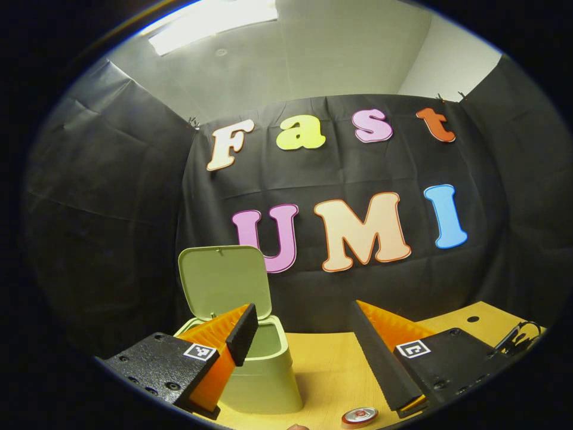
- What's the depth of point (444, 256) in this frame? Round it.
- 52 centimeters
- Tell me if point (376, 300) is nearer to the camera than 38 centimeters.
- no
- Is it the case that point (206, 307) is closer to the camera than point (194, 95)?
- yes
